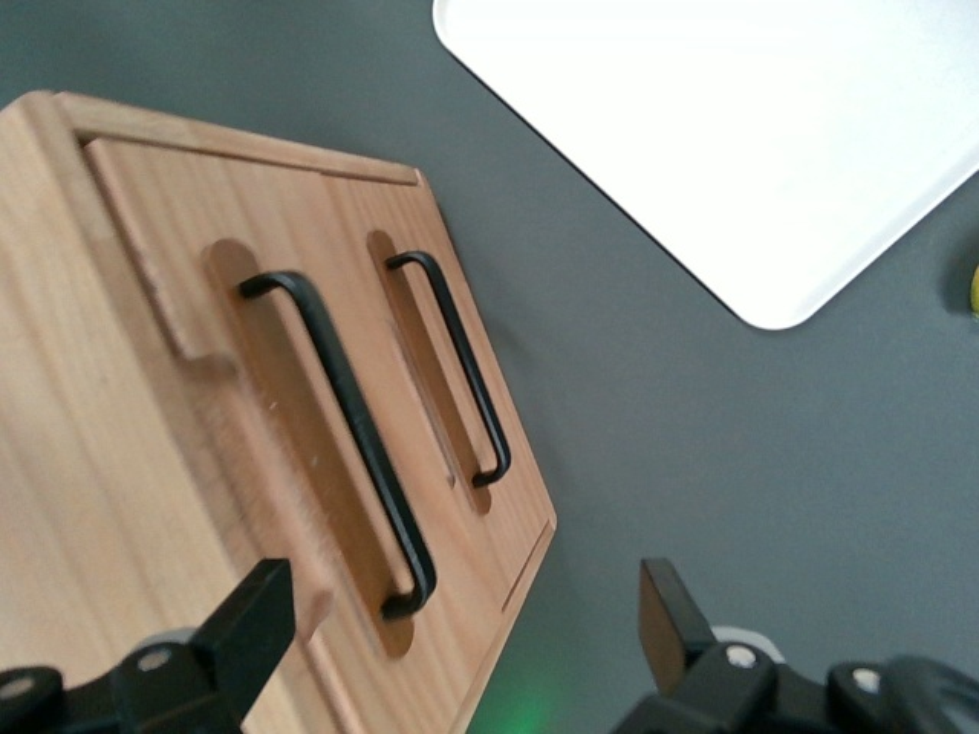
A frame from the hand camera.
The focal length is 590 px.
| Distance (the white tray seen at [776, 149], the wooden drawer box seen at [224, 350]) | 388mm |
